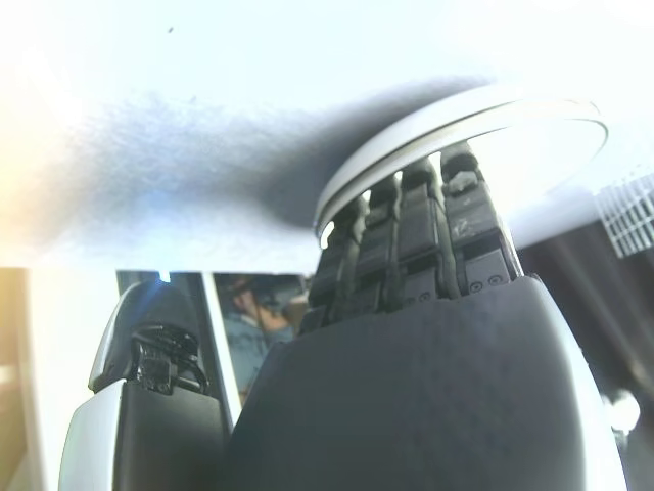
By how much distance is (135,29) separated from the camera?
0.099m

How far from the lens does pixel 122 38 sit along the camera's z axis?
10.1cm

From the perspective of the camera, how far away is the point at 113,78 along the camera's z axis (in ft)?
0.366

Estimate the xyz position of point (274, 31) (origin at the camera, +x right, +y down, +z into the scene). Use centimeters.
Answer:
(-2.6, -7.9, 11.5)

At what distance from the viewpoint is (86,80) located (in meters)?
0.109

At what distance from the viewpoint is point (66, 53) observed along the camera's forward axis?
0.099 m

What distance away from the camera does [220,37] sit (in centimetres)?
11.1

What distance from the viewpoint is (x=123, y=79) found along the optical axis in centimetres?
11.3

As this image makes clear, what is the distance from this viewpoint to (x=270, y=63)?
0.126 metres

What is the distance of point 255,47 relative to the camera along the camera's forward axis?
0.118 metres
